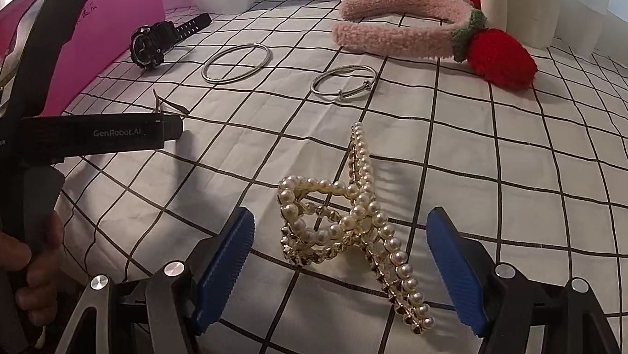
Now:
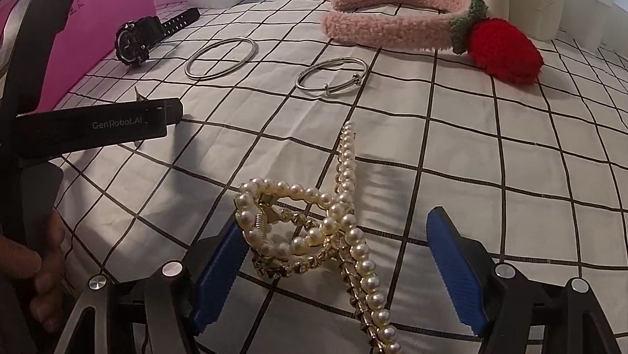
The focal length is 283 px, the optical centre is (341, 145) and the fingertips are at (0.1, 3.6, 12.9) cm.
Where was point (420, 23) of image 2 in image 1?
[424, 34]
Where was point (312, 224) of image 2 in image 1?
[334, 214]
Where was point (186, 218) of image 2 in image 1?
[214, 211]
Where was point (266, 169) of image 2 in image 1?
[288, 165]
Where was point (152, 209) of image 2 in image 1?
[179, 203]
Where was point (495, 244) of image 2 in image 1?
[492, 229]
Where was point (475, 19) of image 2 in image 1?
[475, 29]
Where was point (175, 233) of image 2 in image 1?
[205, 224]
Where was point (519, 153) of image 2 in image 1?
[514, 152]
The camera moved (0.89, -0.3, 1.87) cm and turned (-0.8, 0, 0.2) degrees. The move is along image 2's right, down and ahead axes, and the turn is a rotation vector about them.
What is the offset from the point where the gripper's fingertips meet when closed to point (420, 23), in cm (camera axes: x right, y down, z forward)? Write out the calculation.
In image 1: (424, 34)
Lens distortion: too large to triangulate
Estimated depth ≈ 19.6 cm
Right of the camera ≈ 6.0 cm
Down from the camera ≈ -9.3 cm
From the fingertips = (right, down, depth) - fingertips = (6.0, -9.3, 19.6) - (0.1, 3.6, 12.9) = (5.9, -12.9, 6.7) cm
Is that point where the fingertips would close? no
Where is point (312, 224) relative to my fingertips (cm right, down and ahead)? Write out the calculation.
In image 1: (334, 214)
Lens distortion: small
Corrected for the turn = (334, 214) rotated by (0.8, 0, -0.2) degrees = (334, 210)
Parallax in x = 334 - 312 = 22 px
Pixels from centre = 334 - 341 = -7 px
Depth = (focal length · move right - pixels from centre · move ahead) / parallax = (283 · 0.89 - (-7) · 1.87) / 22 = (251.87 - (-13.09)) / 22 = 264.96 / 22 = 12.0 cm
Right of the camera = (x - centre x) · depth / focal length = (312 - 341) · 12.0 / 283 = -1.2 cm
Down from the camera = (y - centre y) · depth / focal length = (224 - 145) · 12.0 / 283 = 3.3 cm
From the fingertips = (right, down, depth) - fingertips = (-1.2, 3.3, 12.0) - (0.1, 3.6, 12.9) = (-1.3, -0.3, -0.9) cm
Is that point where the fingertips would close? yes
